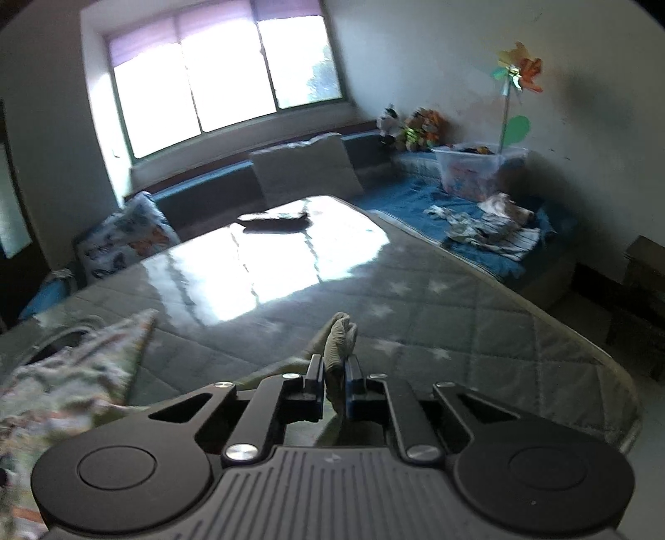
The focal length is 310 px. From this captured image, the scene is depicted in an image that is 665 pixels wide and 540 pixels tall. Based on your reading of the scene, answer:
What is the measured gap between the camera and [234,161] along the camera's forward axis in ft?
6.844

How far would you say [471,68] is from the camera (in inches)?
46.02

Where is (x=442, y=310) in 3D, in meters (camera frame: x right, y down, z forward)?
(0.094, 0.019, 0.253)

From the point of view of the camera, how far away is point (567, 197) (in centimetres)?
100.5

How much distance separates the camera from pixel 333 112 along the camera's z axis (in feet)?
8.109

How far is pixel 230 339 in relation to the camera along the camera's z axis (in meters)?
0.280

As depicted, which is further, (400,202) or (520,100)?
(400,202)

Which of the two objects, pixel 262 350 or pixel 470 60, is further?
pixel 470 60

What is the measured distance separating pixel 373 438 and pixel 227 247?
455 millimetres

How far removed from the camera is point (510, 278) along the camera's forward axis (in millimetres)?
820

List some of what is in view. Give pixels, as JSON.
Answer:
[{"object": "bunched sleeve cuff", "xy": [341, 337]}]

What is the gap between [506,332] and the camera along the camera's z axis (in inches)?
8.34

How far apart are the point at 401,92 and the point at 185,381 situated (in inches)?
87.16

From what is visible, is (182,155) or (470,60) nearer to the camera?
(470,60)

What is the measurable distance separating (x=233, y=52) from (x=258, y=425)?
3.016 meters

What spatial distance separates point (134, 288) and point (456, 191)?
4.583ft

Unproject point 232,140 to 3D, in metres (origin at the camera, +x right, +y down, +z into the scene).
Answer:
(-0.846, -1.242, 2.285)

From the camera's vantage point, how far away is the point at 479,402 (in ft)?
0.254
